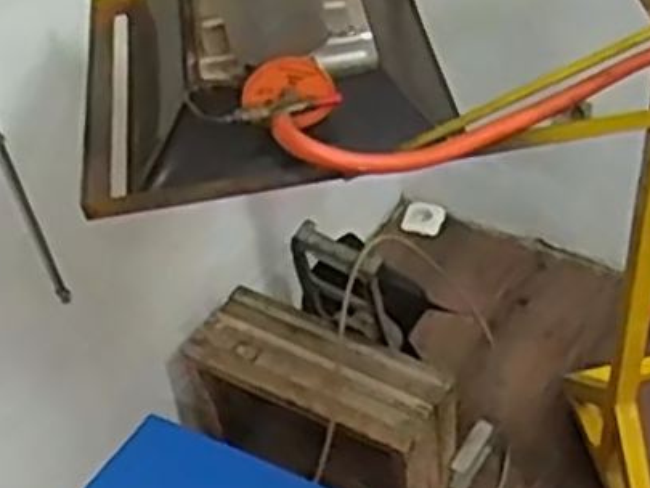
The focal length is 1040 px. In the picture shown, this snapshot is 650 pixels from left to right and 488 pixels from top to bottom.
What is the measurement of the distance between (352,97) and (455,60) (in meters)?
0.31

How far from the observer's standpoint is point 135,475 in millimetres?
899

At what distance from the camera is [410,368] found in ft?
5.04

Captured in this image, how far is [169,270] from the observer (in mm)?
1743

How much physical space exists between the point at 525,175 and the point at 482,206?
15.6 cm

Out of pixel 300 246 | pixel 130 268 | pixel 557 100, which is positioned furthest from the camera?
pixel 130 268

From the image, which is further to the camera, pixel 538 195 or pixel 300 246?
pixel 538 195

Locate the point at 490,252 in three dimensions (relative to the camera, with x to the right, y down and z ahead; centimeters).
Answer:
(35.3, 1.8, 218.8)

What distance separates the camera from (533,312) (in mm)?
2151

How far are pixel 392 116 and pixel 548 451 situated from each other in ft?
3.13

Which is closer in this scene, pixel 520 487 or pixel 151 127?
pixel 151 127

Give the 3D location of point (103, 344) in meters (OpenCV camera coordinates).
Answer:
(-0.347, 0.162, 1.704)

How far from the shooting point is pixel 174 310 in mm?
1759

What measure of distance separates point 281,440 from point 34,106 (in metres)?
0.67

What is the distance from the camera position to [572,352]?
1838 millimetres

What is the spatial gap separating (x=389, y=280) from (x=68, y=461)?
55.9 centimetres

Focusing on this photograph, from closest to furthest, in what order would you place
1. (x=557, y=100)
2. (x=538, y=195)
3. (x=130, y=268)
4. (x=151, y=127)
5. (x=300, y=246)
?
(x=557, y=100), (x=151, y=127), (x=300, y=246), (x=130, y=268), (x=538, y=195)

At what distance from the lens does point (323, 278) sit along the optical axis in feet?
5.01

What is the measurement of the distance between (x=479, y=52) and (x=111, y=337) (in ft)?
2.63

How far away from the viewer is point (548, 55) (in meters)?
1.18

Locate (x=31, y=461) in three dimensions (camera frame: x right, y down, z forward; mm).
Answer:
(-402, 303, 1486)

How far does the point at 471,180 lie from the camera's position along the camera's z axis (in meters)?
2.14

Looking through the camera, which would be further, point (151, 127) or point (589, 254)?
point (589, 254)
